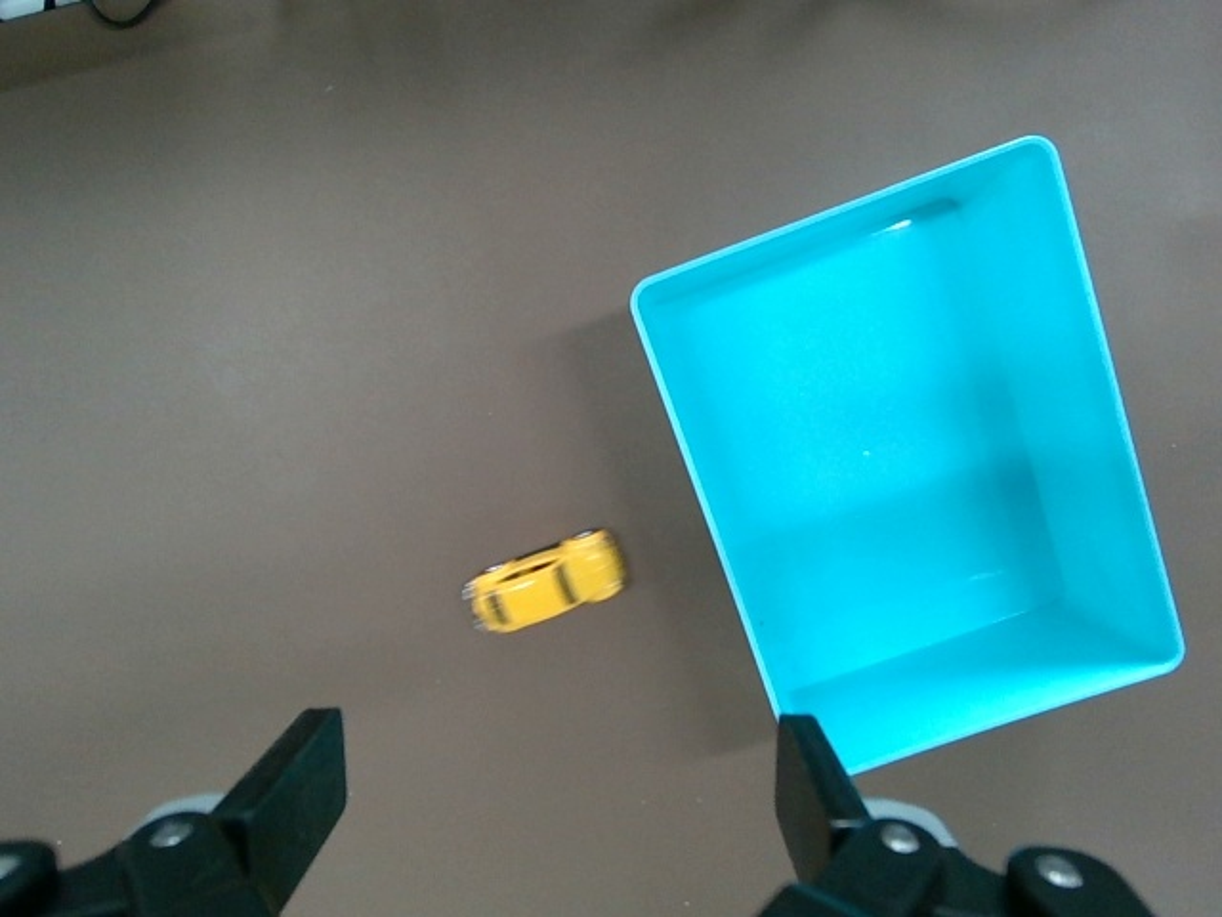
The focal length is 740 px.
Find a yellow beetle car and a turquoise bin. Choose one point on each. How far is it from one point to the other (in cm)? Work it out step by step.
Yellow beetle car: pixel (545, 583), depth: about 49.3 cm
Turquoise bin: pixel (884, 373), depth: about 50.8 cm
Difference in the image plane: about 27.2 cm
Depth difference = 50.8 - 49.3 = 1.5 cm
Distance = sqrt(difference in the image plane^2 + depth difference^2) = sqrt(27.2^2 + 1.5^2) = 27.2 cm
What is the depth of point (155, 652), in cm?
54.7
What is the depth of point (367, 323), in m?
0.510
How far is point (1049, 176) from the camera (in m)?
0.393
